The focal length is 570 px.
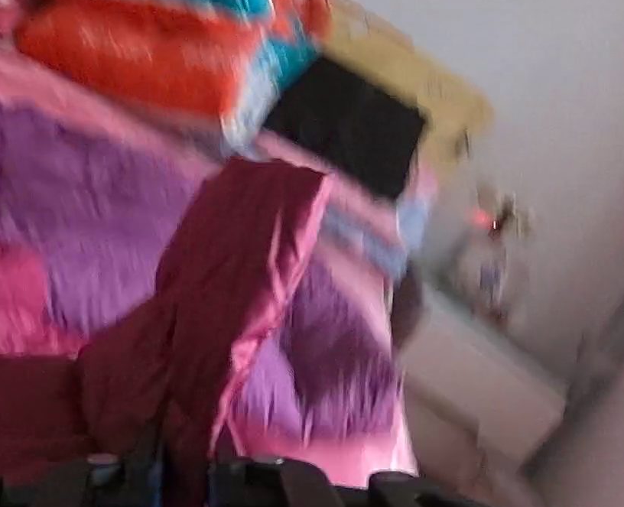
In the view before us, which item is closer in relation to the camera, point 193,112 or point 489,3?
point 193,112

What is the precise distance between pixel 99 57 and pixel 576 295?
1500 mm

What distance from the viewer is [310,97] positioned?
1223 millimetres

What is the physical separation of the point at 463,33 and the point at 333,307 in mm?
1344

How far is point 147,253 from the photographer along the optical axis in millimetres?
377

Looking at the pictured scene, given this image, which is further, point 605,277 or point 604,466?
point 605,277

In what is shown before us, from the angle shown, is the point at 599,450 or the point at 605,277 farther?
the point at 605,277

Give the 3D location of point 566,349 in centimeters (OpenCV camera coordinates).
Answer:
(84.1, 28.9, 172.3)

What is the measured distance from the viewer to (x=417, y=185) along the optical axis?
1328 millimetres

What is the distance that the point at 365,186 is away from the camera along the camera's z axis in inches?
47.89

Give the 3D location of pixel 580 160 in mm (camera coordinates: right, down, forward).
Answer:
(825, -289, 1595)

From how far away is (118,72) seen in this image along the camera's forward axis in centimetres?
102.3

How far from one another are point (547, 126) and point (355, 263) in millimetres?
848

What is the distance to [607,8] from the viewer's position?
1490 mm

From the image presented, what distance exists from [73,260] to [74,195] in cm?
7.7

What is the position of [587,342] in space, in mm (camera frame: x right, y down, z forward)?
(836, 243, 1561)

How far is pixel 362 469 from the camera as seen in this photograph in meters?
0.428

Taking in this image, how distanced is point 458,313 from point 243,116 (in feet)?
2.290

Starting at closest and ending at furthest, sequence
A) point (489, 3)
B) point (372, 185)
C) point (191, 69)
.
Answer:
point (191, 69), point (372, 185), point (489, 3)

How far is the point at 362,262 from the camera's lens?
1.232 meters

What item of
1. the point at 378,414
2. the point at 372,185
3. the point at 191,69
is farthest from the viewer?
the point at 372,185

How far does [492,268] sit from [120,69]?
3.902 ft

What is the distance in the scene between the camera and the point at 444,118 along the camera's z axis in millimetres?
1534
